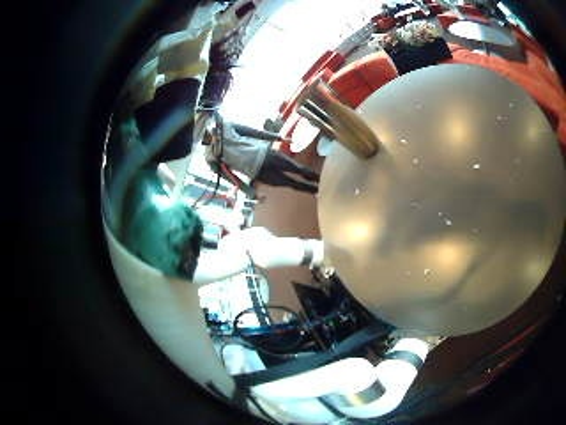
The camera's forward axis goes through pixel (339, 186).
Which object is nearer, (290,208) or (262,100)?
(290,208)

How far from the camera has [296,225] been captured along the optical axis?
1.99 m

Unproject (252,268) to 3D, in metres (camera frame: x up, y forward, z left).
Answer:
(-2.176, 2.789, 2.358)

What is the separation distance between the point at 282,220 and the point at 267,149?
5.397 ft

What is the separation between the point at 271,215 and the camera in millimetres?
2795

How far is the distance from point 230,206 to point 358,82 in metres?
4.93

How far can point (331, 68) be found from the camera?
326.9cm

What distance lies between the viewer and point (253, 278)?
8.446 ft

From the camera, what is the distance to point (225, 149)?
873 mm

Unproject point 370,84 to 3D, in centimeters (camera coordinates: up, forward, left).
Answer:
(114.6, 122.4, -34.1)

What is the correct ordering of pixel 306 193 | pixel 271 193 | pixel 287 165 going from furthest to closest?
pixel 271 193
pixel 306 193
pixel 287 165

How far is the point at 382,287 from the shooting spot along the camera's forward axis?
0.28m

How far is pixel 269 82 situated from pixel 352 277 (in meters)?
5.26

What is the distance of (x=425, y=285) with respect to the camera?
218 millimetres

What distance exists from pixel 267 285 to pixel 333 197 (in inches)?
114.36

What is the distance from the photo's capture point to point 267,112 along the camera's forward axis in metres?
3.95

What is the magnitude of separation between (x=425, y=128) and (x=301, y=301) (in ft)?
2.16

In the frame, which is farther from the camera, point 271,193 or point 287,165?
point 271,193

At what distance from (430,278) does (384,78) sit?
156.8cm

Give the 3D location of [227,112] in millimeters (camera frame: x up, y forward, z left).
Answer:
(2384, 3027, 3597)

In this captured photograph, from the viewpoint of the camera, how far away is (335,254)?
1.363ft

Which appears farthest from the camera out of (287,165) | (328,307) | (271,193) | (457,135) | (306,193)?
(271,193)

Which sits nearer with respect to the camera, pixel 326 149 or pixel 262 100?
pixel 326 149
